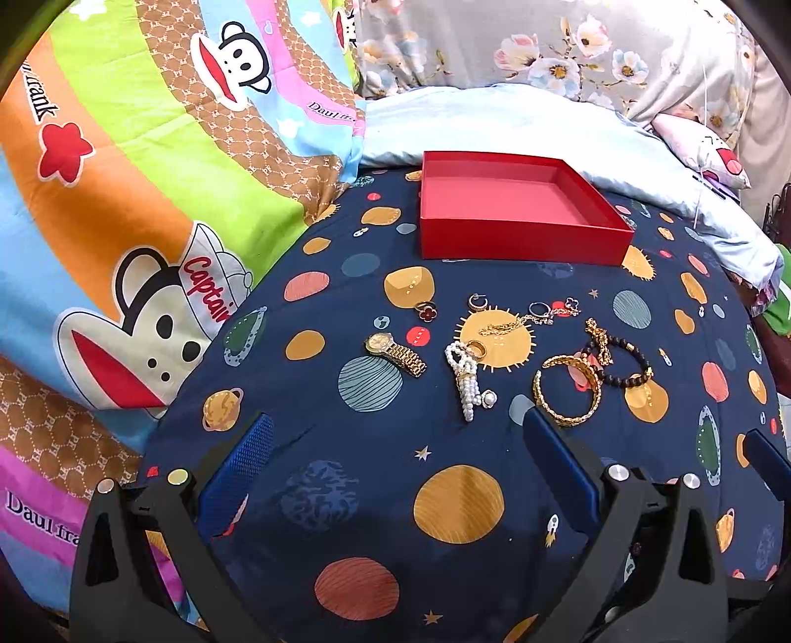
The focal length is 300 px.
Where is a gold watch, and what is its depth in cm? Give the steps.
Location: (395, 346)
Edge pixels: (368, 338), (426, 368)
Span in pixels = sqrt((426 - 368)^2 + (368 - 338)^2) = 65 px
Physical span: about 5.2 cm
Distance from the camera = focal length * physical span / span in pixels = 300 * 5.2 / 65 = 24.0 cm
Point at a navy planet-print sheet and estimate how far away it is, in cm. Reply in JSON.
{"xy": [346, 444], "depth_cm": 19.0}
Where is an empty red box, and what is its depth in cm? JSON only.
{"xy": [519, 242], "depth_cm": 28.1}
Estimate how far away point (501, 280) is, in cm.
28.1
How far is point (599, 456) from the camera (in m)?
0.162
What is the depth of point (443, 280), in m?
0.288
